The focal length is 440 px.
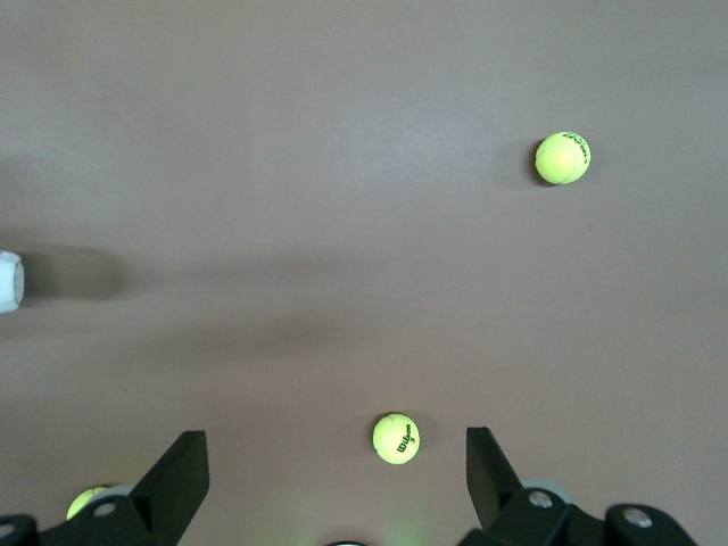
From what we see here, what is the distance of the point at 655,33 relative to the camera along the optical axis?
58.3 cm

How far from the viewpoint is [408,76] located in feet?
1.91

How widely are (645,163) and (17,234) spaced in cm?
87.9

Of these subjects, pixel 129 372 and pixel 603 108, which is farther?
pixel 129 372

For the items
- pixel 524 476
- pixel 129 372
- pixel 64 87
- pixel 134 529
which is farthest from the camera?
pixel 524 476

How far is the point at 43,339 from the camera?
62.8 cm

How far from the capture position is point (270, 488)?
0.69 m

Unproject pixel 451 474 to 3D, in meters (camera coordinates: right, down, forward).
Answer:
(0.135, 0.320, 0.700)

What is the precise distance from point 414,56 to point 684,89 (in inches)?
14.77

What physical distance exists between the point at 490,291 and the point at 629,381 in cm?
27.2

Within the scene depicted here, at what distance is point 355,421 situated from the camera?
2.212 ft

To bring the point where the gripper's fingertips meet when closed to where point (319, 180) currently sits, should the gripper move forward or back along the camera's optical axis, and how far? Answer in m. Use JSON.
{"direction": "forward", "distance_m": 0.439}

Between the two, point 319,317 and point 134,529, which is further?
point 319,317

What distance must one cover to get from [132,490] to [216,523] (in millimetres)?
698

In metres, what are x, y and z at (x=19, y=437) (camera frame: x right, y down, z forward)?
(-0.521, 0.244, 0.656)

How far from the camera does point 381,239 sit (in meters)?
0.62

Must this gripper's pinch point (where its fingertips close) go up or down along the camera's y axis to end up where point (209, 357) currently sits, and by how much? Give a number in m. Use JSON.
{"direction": "down", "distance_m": 0.062}

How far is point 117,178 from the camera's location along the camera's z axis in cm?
59.0

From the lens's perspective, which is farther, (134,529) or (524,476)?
(524,476)

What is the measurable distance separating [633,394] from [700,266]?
217 mm

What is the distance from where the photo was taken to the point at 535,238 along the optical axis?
63.2 cm

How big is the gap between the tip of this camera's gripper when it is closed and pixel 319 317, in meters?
0.48

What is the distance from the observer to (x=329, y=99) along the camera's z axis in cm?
58.2

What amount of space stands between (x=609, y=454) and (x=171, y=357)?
702 mm

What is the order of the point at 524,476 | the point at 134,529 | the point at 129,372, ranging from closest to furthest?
the point at 134,529
the point at 129,372
the point at 524,476

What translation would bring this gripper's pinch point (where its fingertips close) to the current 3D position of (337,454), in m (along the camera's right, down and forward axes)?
(-0.035, 0.220, 0.520)

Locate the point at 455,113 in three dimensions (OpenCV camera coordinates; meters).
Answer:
(0.120, -0.219, 0.594)
